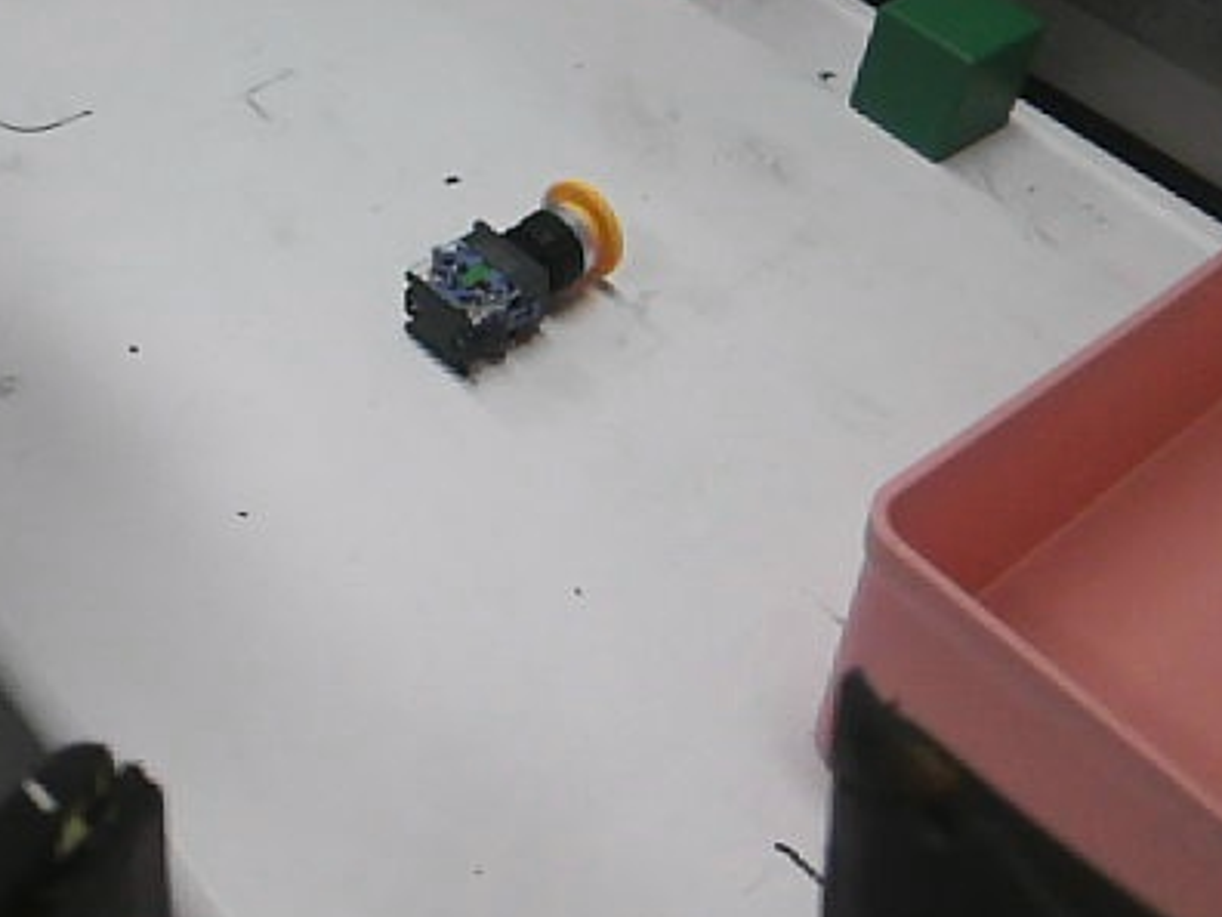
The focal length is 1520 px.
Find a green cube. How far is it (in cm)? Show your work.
Position in the image: (948, 54)
Edge pixels: (877, 20), (1010, 104)
Apparent size = √((1010 - 877)² + (104 - 20)²) = 157 px
Physical size ≈ 6.6 cm
Distance = focal length × physical size / apparent size = 1520 × 6.6 / 157 = 63.9 cm
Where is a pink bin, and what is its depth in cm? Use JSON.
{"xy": [1155, 600], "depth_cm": 48.1}
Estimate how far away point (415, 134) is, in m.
0.614
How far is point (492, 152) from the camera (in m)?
0.610
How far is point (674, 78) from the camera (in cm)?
65.1
